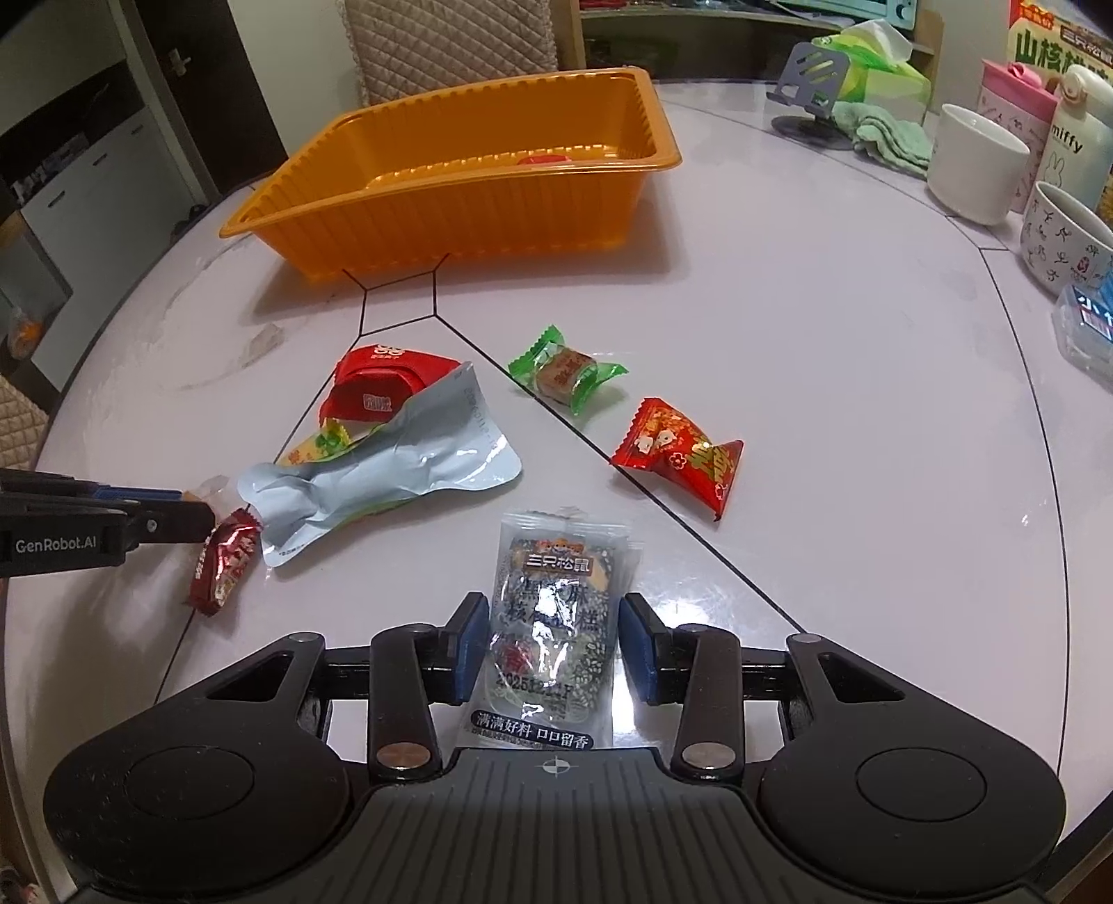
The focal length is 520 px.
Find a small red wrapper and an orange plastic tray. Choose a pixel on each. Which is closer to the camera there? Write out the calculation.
Small red wrapper: at (662, 441), depth ~ 18.6 cm
Orange plastic tray: at (435, 180), depth ~ 22.8 cm
Compare the depths: 18.6 < 22.8
Closer to the camera: small red wrapper
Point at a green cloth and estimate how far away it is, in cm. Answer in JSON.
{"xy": [894, 142], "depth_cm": 32.0}
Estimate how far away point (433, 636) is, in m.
0.10
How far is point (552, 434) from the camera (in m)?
0.22
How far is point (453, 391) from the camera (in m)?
0.20
